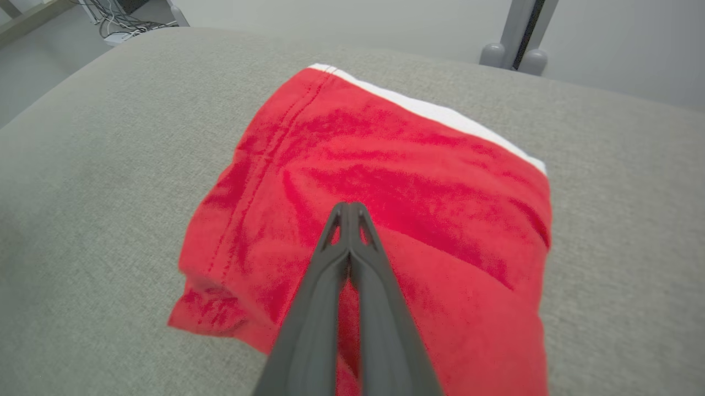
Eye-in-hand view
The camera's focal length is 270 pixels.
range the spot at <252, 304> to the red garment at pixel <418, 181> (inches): 3
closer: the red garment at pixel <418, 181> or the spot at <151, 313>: red garment at pixel <418, 181>
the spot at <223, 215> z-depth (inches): 5
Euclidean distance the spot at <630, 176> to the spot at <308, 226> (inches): 8
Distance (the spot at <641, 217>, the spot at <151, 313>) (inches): 12
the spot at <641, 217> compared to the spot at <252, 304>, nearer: spot at <252, 304>
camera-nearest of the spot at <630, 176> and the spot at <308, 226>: spot at <308, 226>
